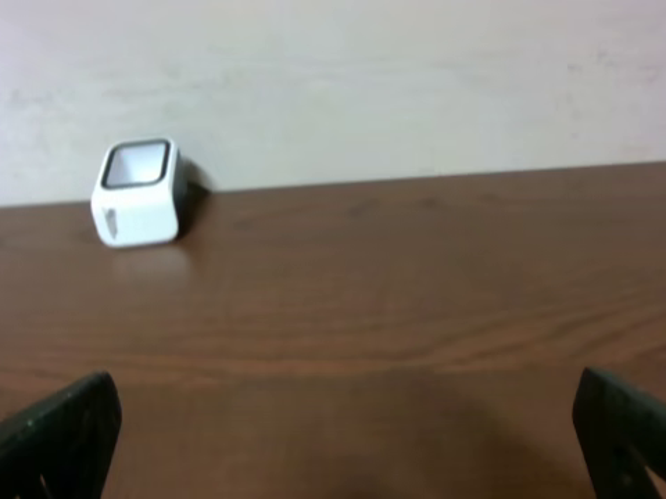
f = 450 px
**Depth of pixel (447, 144) from the viewer? Report lengths in mm. No need to be exact.**
572 mm.

**Please tell me the depth of pixel (423, 154) as seen from the camera. Report lengths in mm. No need to be exact.**
580 mm.

**I'd like the distance from the camera to pixel (168, 370). Report lengths in mm. No need to be exact.**
338 mm.

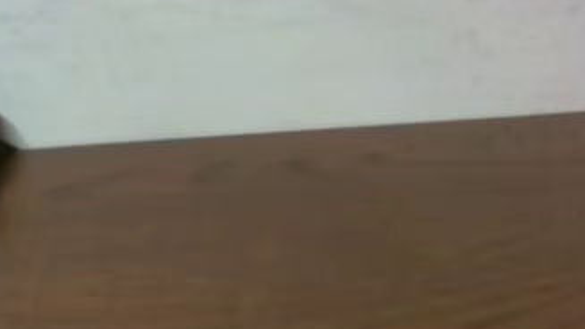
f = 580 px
**Depth of pixel (331, 292) from the viewer? Report lengths in mm. No need to be exact.**
389 mm.

**Please tell me the depth of pixel (308, 72) as seen from the camera. Report lengths in mm. No need to be exact.**
594 mm.

**I'd like the distance from the camera to pixel (36, 183). Report lengths in mm. No need to be exact.**
516 mm.

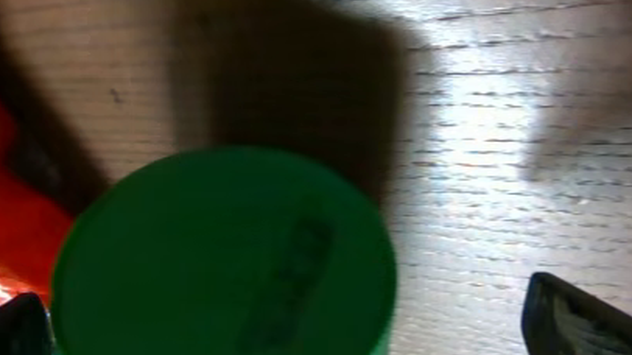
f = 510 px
**Depth of pixel (229, 44) from the viewer? Report lengths in mm. No need to be exact.**
105 mm.

**Please tell me the depth of pixel (315, 126) as seen from the camera. Report lengths in mm. No need to be exact.**
113 mm.

**I'd like the distance from the camera to pixel (514, 49). Report lengths in mm. No need to be exact.**
90 mm.

